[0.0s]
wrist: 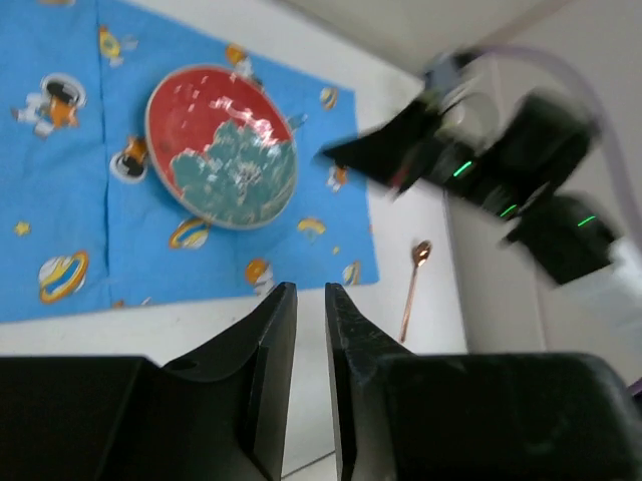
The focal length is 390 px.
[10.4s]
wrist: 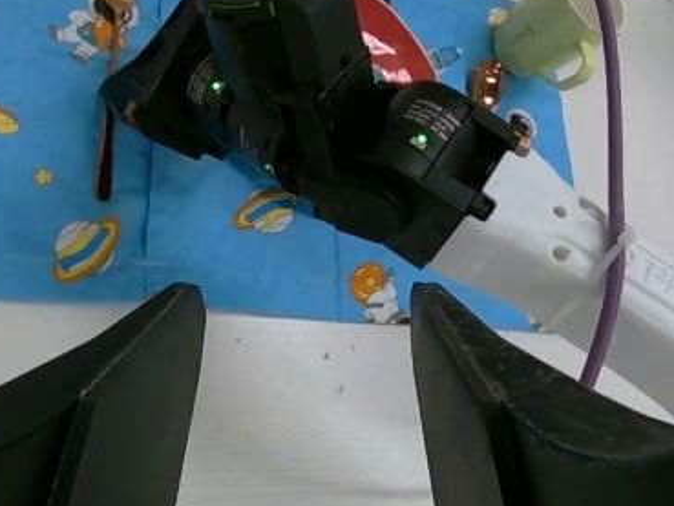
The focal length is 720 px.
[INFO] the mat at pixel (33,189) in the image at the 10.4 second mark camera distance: 18.4 inches
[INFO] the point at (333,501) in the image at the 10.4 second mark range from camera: 20.2 inches
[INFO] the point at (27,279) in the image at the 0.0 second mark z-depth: 13.9 inches
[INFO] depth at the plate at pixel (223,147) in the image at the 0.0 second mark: 20.2 inches
